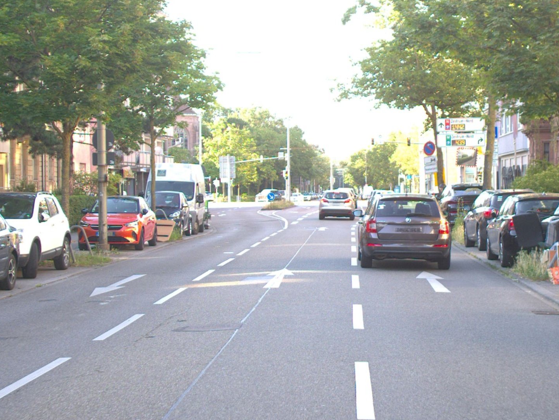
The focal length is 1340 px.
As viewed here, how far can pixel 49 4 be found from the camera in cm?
2800

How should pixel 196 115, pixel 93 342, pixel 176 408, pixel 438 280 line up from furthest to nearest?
pixel 196 115 > pixel 438 280 > pixel 93 342 > pixel 176 408

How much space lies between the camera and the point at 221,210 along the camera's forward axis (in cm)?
5991

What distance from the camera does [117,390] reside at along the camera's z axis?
33.9 feet

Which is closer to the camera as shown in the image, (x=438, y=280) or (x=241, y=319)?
(x=241, y=319)

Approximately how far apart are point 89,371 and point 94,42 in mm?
16741

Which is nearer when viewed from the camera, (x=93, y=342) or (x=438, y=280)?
(x=93, y=342)

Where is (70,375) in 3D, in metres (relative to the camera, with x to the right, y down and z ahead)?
(-1.79, 1.41, 11.45)

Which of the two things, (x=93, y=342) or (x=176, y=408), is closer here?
(x=176, y=408)

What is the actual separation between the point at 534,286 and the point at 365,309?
5.82 meters

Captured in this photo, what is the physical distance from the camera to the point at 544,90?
23.1 meters

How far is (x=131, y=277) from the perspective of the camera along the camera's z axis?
25.1 m

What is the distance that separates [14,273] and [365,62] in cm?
3398

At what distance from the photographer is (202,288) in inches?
837

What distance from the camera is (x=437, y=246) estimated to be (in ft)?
80.4

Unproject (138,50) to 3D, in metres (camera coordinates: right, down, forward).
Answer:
(-2.89, -3.25, 27.47)

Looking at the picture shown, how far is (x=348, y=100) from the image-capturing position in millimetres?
55824

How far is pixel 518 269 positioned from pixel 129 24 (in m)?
10.1

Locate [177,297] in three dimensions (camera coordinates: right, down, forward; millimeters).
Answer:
(-1507, 1274, 19635)

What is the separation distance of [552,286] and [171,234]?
823 inches

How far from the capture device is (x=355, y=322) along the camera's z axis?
622 inches

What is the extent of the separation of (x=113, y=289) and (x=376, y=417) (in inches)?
522

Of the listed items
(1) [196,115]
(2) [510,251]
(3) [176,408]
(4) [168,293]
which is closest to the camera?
(3) [176,408]
